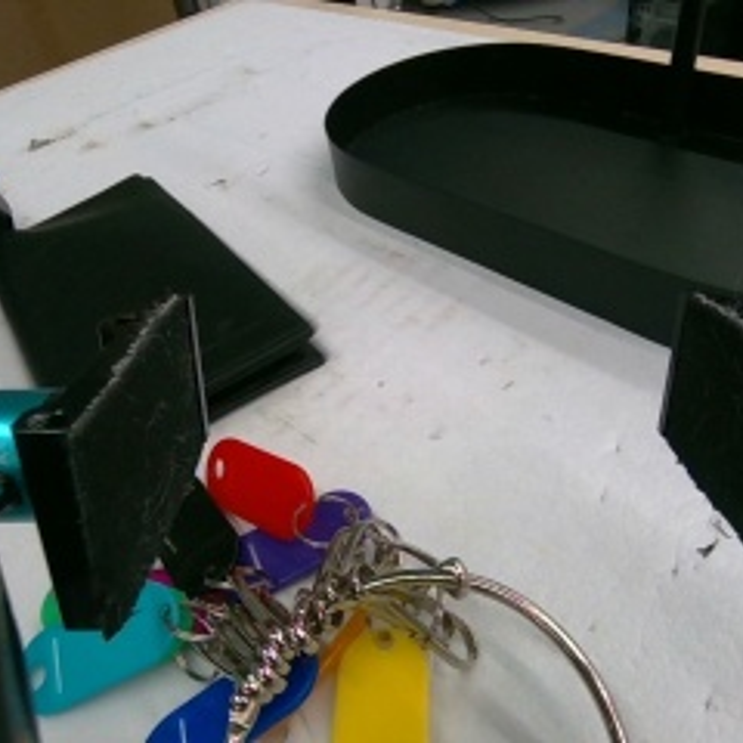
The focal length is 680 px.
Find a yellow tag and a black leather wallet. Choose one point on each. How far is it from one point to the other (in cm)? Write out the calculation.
Yellow tag: at (382, 688), depth ≈ 15.6 cm
Black leather wallet: at (122, 252), depth ≈ 30.5 cm
Gap in the image plane ≈ 17.3 cm
Depth gap = 30.5 - 15.6 = 14.9 cm
Total distance = √(gap in the image plane² + depth gap²) = √(17.3² + 14.9²) = 22.8 cm
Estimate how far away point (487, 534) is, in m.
0.190
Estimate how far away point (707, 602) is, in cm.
16.8
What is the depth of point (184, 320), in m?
0.099
